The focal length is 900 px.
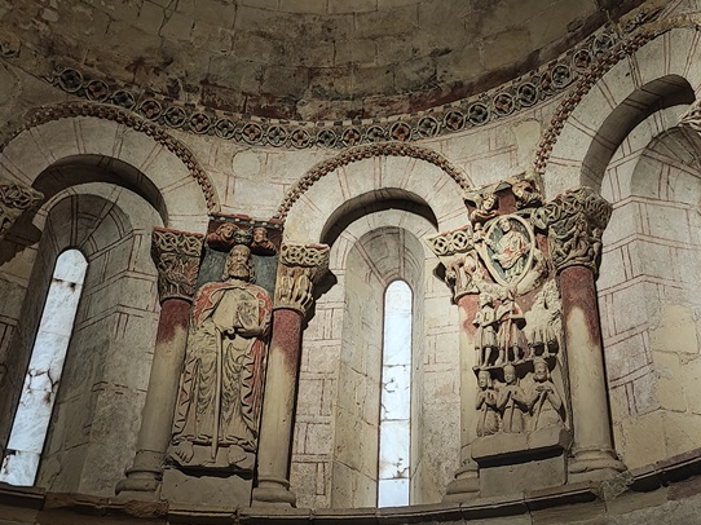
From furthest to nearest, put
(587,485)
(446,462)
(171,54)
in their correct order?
(171,54)
(446,462)
(587,485)

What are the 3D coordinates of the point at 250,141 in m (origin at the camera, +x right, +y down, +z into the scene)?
(-1.01, -1.23, 9.20)

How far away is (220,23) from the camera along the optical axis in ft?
31.5

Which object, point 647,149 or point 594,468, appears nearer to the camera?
point 594,468

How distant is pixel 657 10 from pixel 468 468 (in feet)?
14.0

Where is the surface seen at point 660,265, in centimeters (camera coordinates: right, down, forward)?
(257, 3, 735)

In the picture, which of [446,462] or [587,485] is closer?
[587,485]

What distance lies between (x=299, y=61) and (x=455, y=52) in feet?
5.50

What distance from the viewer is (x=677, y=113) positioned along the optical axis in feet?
24.7

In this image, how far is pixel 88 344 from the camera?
27.4 ft

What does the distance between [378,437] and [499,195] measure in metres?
2.48

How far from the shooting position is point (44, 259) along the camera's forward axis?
339 inches

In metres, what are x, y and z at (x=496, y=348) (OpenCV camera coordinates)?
(1.19, 0.70, 7.36)

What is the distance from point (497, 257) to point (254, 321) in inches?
87.3

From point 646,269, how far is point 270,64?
4.55m

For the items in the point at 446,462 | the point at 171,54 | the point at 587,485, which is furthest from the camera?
the point at 171,54

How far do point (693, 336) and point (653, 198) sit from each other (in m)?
1.34

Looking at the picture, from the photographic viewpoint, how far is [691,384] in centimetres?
681

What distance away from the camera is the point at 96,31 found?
29.9ft

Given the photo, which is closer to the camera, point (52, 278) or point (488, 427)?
point (488, 427)

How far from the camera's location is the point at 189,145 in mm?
9025

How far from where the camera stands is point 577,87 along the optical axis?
323 inches

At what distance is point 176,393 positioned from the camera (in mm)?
7709
